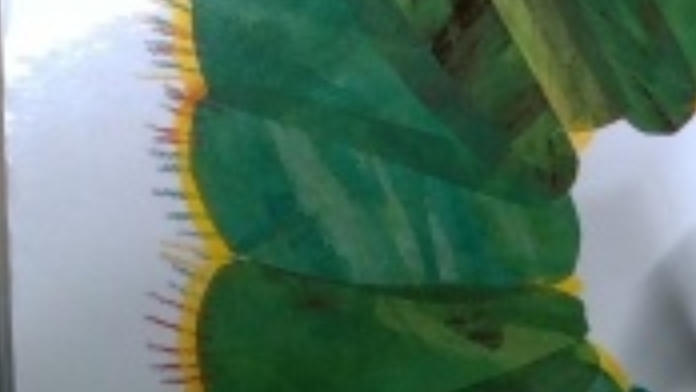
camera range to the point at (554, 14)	101 mm.
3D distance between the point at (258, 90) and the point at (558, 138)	35 mm.
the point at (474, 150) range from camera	93 mm.
